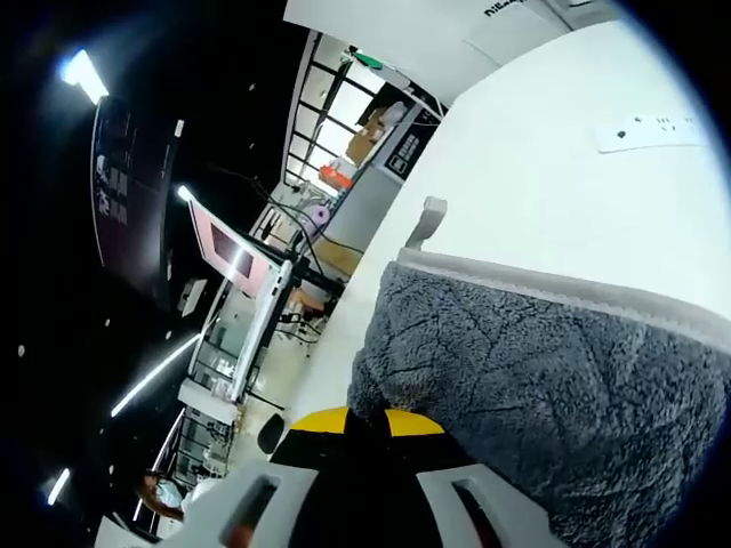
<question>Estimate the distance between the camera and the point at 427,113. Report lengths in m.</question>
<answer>about 1.76 m</answer>
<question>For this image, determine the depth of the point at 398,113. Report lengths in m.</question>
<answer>about 1.81 m</answer>
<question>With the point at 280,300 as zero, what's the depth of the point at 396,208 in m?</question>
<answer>about 0.07 m</answer>
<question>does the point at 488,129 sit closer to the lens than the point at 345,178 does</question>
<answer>yes</answer>
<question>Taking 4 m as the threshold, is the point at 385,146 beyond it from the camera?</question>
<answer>no</answer>
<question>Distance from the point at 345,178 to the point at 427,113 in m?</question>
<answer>about 1.05 m</answer>
